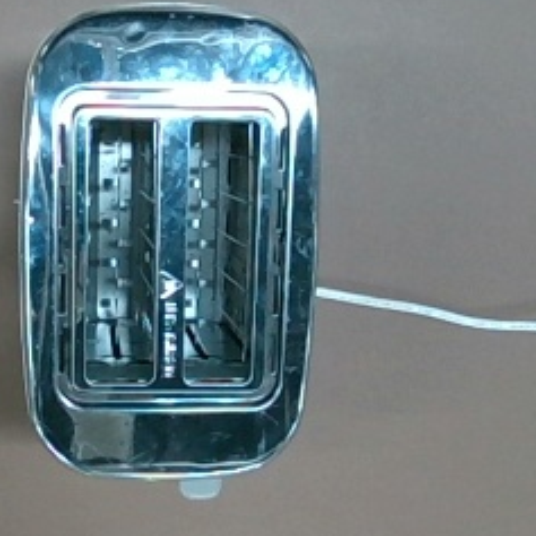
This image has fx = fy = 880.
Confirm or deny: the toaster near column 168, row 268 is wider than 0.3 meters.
no
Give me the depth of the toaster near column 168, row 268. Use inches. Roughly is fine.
It's about 18 inches away.
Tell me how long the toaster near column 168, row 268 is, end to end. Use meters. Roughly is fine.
Probably 0.24 meters.
